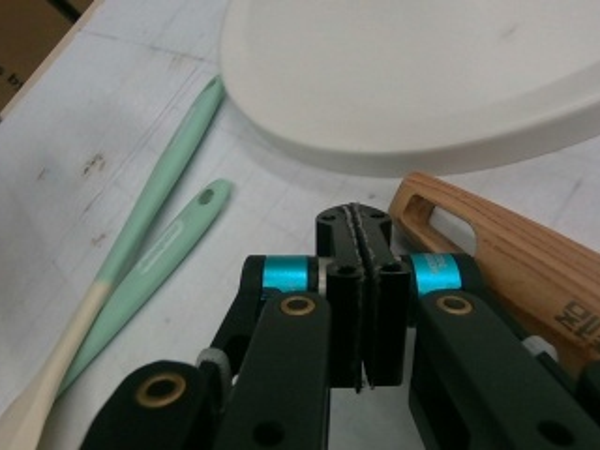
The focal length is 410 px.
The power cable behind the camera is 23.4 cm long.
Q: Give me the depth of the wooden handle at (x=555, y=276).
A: Roughly 6.9 centimeters.
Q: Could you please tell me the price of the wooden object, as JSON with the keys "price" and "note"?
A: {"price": null, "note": "The price can't be told from the photo."}
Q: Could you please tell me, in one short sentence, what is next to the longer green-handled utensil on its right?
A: A shorter green handle with a hole in its end lies next to it.
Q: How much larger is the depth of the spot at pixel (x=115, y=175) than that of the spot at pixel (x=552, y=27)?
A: Roughly 9.9 centimeters.
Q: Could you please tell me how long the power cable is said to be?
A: 23.4 cm
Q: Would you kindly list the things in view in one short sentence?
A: There are two utensils with green handles, a wooden object with a slot in it, a large pale rounded object and a black gripper with blue parts.
